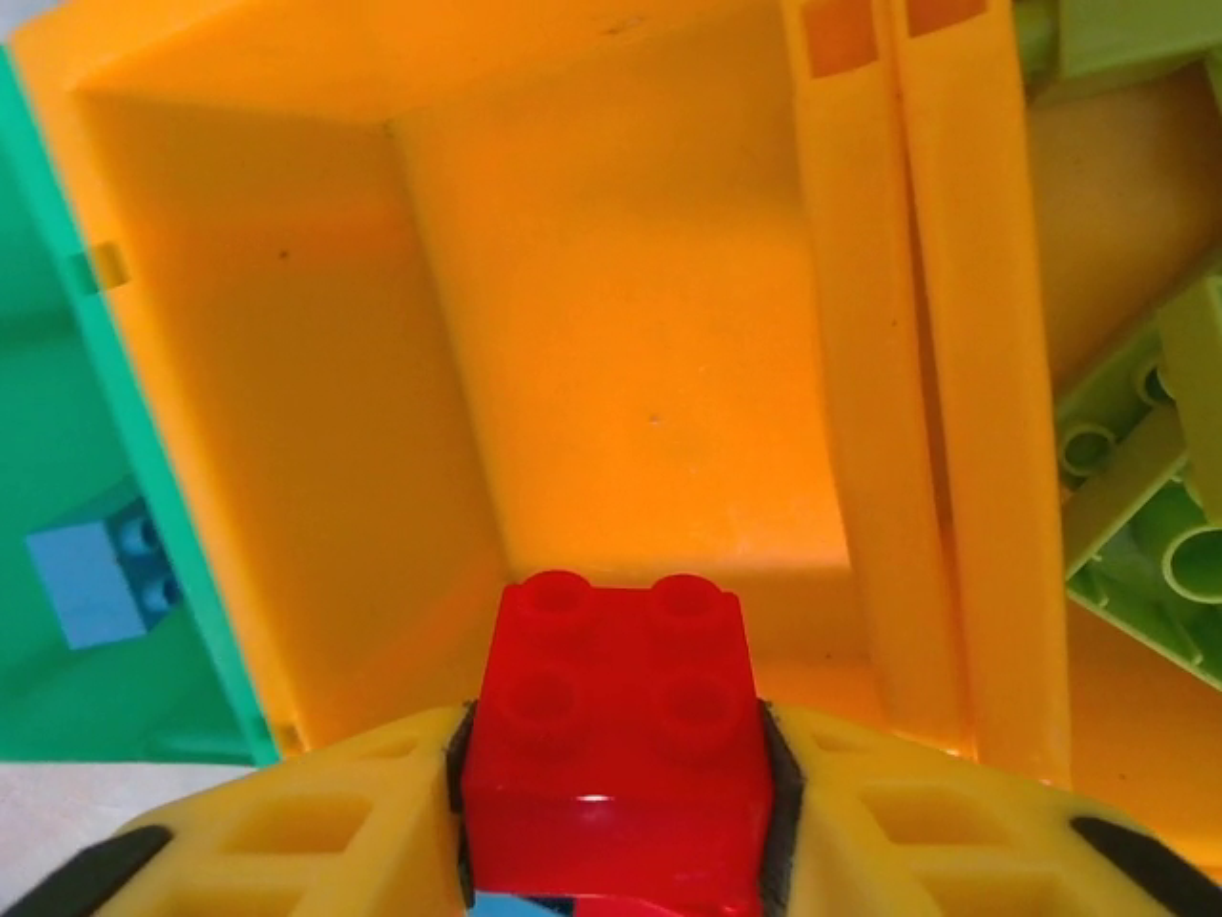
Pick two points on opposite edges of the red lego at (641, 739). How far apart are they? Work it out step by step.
Actual size ~ 3.2 cm
Opposite edges: (474, 720), (767, 754)
Apparent size = sqrt((767 - 474)**2 + (754 - 720)**2) = 295 px
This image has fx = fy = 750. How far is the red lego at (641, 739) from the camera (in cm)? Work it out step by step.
Depth = focal length * actual size / apparent size = 750 * 3.2 / 295 = 8.1 cm
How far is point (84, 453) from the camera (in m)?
0.23
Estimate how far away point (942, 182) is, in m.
0.07
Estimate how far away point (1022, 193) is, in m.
0.07
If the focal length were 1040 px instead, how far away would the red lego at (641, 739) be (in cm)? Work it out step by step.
Depth = focal length * actual size / apparent size = 1040 * 3.2 / 295 = 11.3 cm
